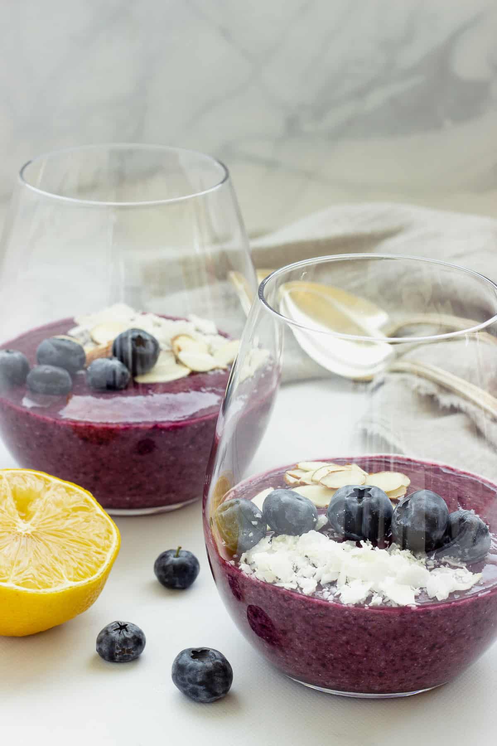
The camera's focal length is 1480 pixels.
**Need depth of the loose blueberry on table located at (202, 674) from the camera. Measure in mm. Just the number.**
390

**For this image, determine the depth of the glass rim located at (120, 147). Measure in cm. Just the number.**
52.9

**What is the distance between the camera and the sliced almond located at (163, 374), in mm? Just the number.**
474

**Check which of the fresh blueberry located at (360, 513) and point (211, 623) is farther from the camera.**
point (211, 623)

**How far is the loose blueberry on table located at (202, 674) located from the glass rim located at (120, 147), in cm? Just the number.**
21.5

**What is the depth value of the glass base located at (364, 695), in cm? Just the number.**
38.7

